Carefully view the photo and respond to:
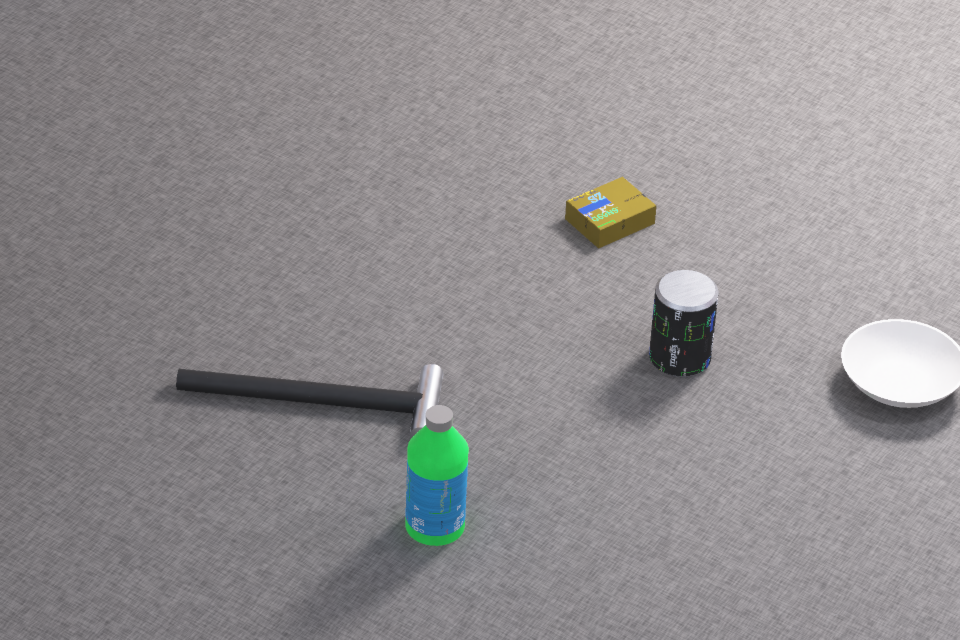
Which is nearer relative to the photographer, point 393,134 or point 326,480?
point 326,480

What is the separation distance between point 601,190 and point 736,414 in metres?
0.403

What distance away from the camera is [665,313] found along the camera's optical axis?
3.809 meters

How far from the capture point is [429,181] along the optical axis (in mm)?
4129

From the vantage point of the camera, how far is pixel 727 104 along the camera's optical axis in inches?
168.27

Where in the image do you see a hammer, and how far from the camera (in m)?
(322, 391), 3.790 m

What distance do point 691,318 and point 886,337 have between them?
0.856 ft

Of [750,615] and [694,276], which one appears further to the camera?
[694,276]

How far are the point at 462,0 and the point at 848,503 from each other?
1057 millimetres

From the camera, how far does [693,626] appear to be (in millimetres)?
3559

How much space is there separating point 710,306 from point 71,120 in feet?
3.005

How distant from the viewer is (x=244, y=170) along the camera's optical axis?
4.132 metres

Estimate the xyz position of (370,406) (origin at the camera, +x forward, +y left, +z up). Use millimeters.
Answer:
(3790, 127, -100)

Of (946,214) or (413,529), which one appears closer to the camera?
(413,529)

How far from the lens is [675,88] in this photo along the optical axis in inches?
169.14

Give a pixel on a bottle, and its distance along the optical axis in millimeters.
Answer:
(436, 480), 3573 millimeters

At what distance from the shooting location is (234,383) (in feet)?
12.451

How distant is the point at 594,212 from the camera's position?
4.045 meters

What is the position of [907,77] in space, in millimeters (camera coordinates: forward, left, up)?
(4334, -566, 321)
